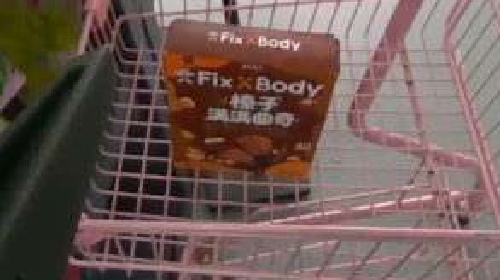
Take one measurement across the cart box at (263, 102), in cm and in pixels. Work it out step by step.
Physical span ~ 13.3 cm
Edges: (168, 93), (327, 108)
Apparent span = sqrt((327 - 168)**2 + (108 - 93)**2) = 160 px
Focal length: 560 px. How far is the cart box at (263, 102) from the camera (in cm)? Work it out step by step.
Distance = focal length * physical span / apparent span = 560 * 13.3 / 160 = 46.5 cm
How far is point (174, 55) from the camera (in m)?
0.424
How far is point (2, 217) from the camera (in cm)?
8.1
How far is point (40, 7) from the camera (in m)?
0.616
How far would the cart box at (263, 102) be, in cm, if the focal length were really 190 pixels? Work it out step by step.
Distance = focal length * physical span / apparent span = 190 * 13.3 / 160 = 15.8 cm
